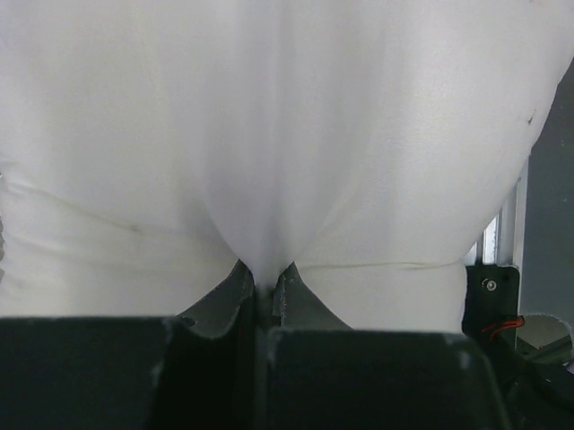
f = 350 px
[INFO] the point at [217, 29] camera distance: 15.4 centimeters.
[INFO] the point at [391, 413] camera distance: 2.9 centimeters.
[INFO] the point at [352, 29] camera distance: 15.4 centimeters.
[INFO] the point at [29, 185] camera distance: 18.0 centimeters.
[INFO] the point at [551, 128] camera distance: 32.6 centimeters.
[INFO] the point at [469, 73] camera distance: 16.4 centimeters.
